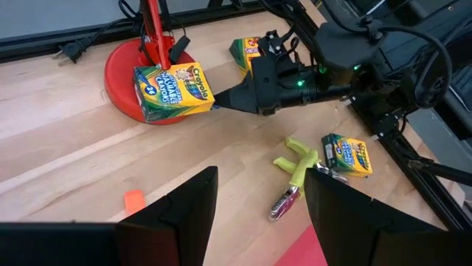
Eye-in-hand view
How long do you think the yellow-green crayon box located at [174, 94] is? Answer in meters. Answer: About 0.102 m.
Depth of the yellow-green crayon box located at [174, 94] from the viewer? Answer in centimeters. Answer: About 33.5 cm.
